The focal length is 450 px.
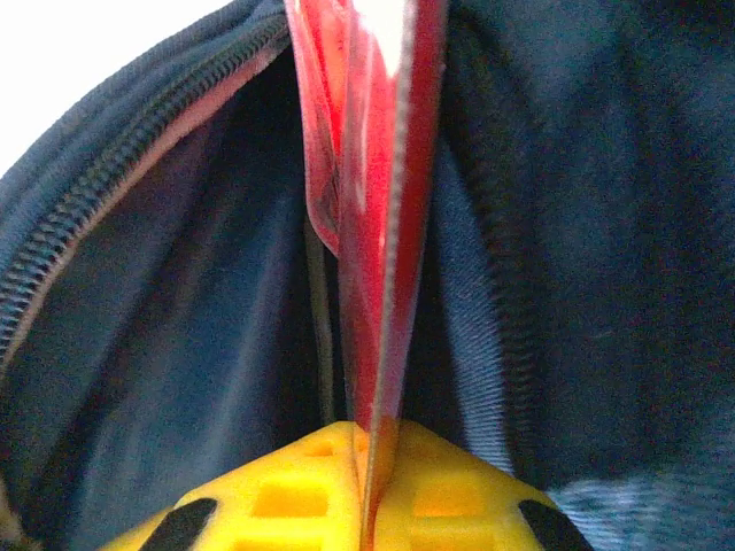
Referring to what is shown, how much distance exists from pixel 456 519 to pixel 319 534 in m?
0.02

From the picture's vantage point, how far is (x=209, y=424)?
106 millimetres

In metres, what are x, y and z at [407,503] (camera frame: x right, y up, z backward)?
(0.006, -0.032, -0.063)

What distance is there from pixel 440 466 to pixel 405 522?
16 millimetres

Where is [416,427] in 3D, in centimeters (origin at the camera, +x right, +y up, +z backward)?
(1.0, -2.9, -8.8)

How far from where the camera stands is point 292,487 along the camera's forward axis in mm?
71

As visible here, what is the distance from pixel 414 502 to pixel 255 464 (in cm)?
2.7

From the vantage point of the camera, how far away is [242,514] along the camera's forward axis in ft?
0.20

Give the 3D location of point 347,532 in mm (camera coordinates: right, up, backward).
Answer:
(-3, -32, -57)

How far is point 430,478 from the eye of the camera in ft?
0.23

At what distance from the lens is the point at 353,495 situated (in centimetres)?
6.5

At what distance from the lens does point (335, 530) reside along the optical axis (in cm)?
5.7

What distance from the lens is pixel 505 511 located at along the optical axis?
6.1cm

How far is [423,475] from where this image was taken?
71mm

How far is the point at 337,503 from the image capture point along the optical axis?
0.208ft
